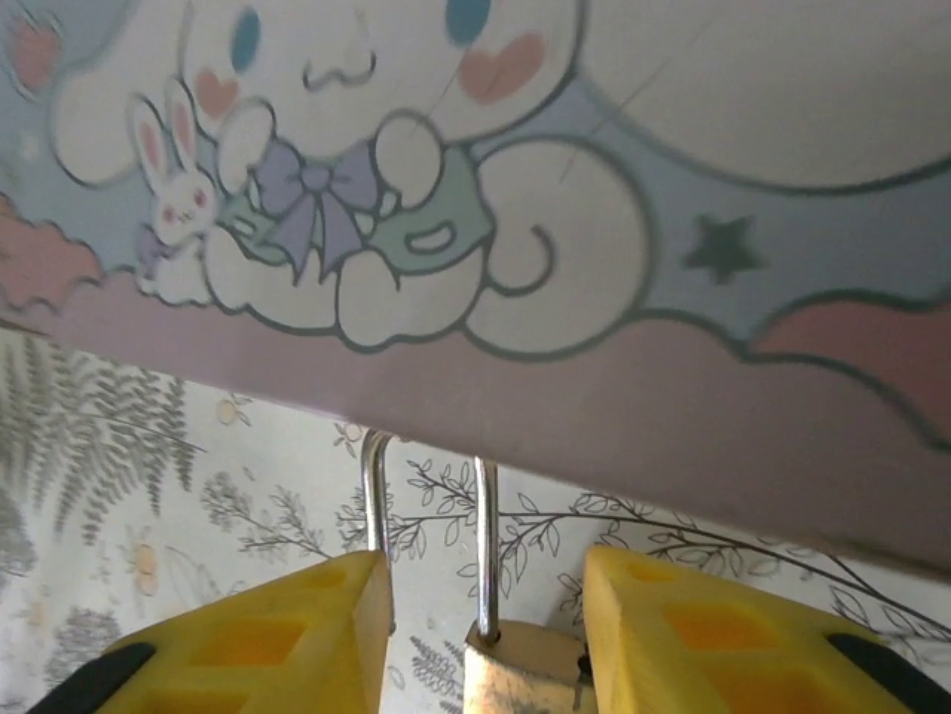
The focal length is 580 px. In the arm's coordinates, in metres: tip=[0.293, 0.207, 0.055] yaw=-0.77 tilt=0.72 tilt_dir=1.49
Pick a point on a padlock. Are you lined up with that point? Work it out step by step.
Padlock: pixel (520, 670)
Where the gripper would land if lowered straight down: (574, 531)
Offset right in the image ≈ -0.005 m
Offset up in the image ≈ -0.024 m
Image right, in the arm's axes = (cos(yaw), sin(yaw)) = (cos(-0.77), sin(-0.77)) = (0.718, -0.696)
Image up, in the arm's axes = (-sin(yaw), cos(yaw)) = (0.696, 0.718)
Move = offset right × image right + offset up × image up = -0.005 × (0.718, -0.696) + (-0.024) × (0.696, 0.718) = (-0.020, -0.014) m
Target = tip + move = (0.293, 0.207) + (-0.020, -0.014) = (0.273, 0.193) m
Length of the move = √((-0.020)² + (-0.014)²) = 0.024 m
Lined up (within 0.02 m)? 0.024 ≥ 0.02, so no
